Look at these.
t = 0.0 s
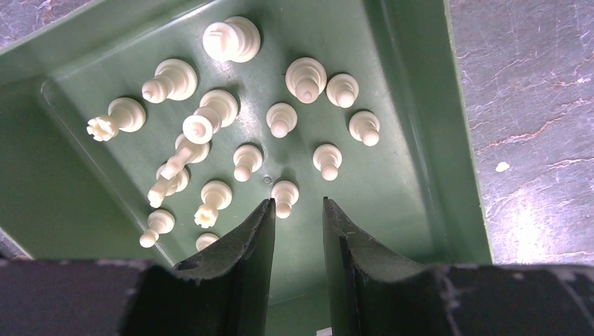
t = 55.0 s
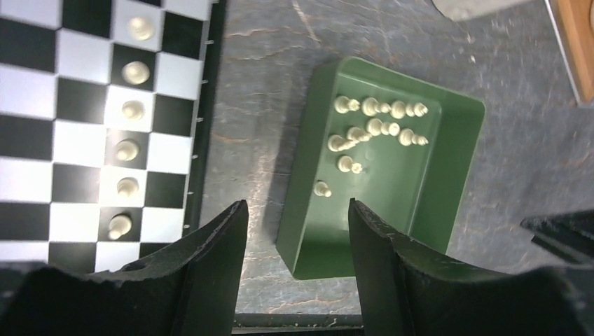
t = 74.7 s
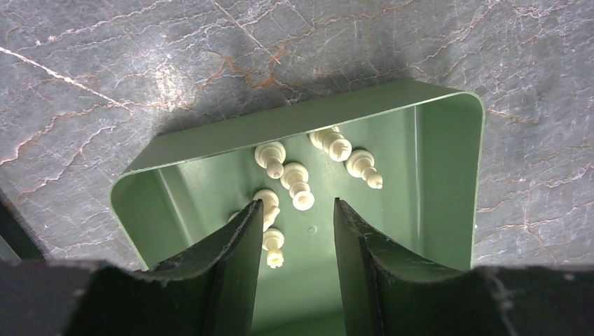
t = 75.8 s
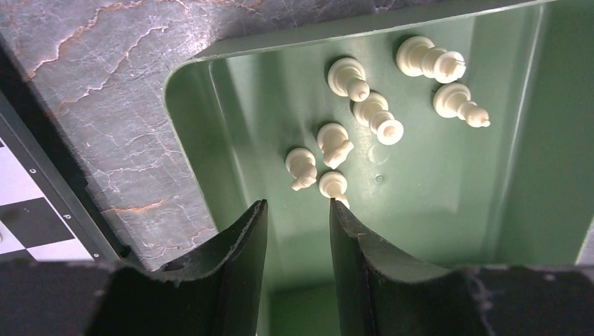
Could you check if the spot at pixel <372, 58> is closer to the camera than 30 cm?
yes
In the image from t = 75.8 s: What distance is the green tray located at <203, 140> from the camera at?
13.5 cm
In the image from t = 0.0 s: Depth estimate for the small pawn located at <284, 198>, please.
17.1 cm
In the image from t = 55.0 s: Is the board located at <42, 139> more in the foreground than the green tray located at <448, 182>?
yes
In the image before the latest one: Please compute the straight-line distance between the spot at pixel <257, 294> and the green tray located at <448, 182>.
16.8 cm
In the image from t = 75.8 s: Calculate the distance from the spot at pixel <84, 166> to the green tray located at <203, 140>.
9.6 cm
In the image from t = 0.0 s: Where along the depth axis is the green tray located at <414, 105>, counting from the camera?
15.6 cm
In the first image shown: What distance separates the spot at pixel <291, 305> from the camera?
21.3 cm
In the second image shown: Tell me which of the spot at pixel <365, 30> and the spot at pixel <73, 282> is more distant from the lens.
the spot at pixel <365, 30>
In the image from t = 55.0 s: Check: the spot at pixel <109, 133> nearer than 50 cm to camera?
yes
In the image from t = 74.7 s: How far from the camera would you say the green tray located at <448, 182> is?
19.5 cm
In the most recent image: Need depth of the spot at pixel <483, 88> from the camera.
17.2 cm
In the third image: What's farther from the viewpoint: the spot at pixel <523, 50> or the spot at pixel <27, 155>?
the spot at pixel <523, 50>
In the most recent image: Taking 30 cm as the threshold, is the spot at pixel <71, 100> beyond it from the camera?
no
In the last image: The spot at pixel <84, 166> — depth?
17.8 cm
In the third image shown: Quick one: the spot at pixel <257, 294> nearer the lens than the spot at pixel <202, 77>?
no
